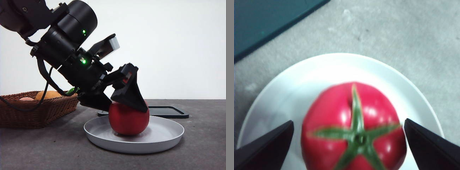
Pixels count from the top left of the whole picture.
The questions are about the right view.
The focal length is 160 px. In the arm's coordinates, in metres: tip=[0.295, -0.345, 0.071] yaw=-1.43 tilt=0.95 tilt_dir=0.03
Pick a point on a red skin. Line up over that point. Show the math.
Red skin: pixel (339, 117)
Spot straight below the gripper: (350, 123)
Gap right in the image ≈ -0.011 m
Gap up in the image ≈ -0.006 m (measured parallel to the ground, though from here the point appears above the landing spot)
Image right, in the arm's axes = (cos(yaw), sin(yaw)) = (cos(-1.43), sin(-1.43)) = (0.140, -0.990)
Image up, in the arm's axes = (-sin(yaw), cos(yaw)) = (0.990, 0.140)
Move = gap right * image right + gap up * image up = -0.011 * (0.140, -0.990) + (-0.006) * (0.990, 0.140) = (-0.007, 0.010) m
Goal = tip + move = (0.295, -0.345) + (-0.007, 0.010) = (0.288, -0.335) m
Length of the move = sqrt((-0.007)^2 + 0.010^2) = 0.012 m
Already lined up (within 0.02 m)? 0.012 < 0.02, so yes
